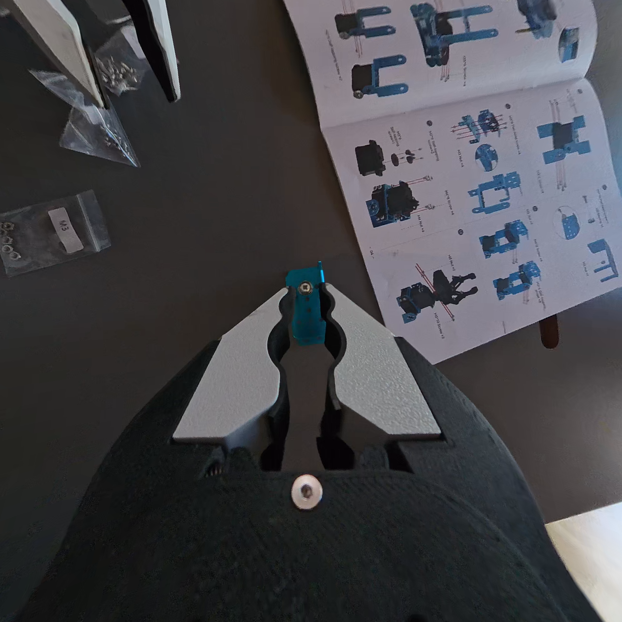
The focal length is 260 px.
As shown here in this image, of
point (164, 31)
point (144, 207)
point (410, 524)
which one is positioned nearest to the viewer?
point (410, 524)

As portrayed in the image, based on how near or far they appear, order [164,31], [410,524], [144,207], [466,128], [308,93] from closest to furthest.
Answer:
[410,524] → [164,31] → [144,207] → [308,93] → [466,128]

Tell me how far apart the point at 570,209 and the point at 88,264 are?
0.411 meters

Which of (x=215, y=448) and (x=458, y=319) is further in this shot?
(x=458, y=319)

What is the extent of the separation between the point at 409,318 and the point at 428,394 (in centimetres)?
15.1

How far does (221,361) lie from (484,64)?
0.325 metres

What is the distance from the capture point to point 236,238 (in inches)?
7.61

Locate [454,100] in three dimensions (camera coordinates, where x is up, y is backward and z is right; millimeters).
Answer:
(187, -231, 127)

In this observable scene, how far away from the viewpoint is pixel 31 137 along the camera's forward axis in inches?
6.73

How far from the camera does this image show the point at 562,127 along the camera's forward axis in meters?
0.250

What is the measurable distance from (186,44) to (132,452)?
26.8 centimetres

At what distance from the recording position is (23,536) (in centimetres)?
16.2

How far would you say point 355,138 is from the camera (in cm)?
21.2

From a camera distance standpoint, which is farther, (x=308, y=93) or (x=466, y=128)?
(x=466, y=128)

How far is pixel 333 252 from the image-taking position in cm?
20.7

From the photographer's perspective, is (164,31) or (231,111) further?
(231,111)

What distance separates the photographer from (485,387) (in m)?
0.228

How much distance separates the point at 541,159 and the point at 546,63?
86 millimetres

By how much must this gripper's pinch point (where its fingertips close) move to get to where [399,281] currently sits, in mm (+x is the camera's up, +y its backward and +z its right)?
(12, -63, 75)

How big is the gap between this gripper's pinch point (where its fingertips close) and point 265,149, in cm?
12.4

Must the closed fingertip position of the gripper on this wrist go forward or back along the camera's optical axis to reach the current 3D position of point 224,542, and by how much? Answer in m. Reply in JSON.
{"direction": "back", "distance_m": 0.109}

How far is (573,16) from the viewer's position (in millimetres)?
239

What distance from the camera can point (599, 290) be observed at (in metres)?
0.255

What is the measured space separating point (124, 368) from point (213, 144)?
0.561 ft

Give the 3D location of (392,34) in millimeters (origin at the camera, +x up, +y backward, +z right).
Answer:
(222, -210, 65)

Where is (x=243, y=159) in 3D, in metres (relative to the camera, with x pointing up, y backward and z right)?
(0.114, -0.196, -0.051)

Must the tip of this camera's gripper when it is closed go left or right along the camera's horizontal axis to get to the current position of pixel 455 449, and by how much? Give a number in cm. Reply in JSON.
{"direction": "right", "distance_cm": 3.5}
